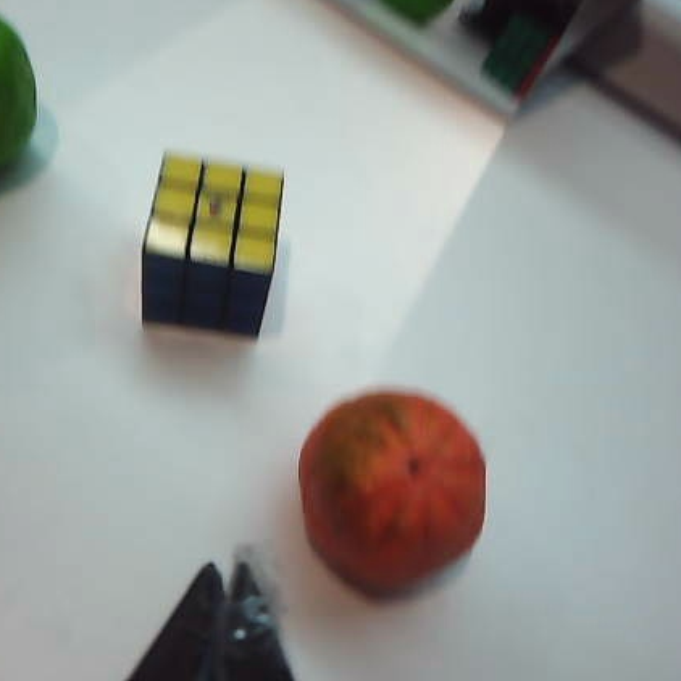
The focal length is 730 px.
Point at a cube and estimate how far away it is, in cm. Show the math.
Pixel: (212, 233)
Opposite edges: (199, 326), (221, 162)
Size in the image = √((221 − 199)² + (326 − 162)²) = 165 px
Real size ≈ 7.7 cm
Distance = focal length × real size ÷ size in the image = 730 × 7.7 ÷ 165 = 34.1 cm
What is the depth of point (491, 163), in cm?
45.9
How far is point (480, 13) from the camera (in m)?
0.465
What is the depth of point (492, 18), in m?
0.461
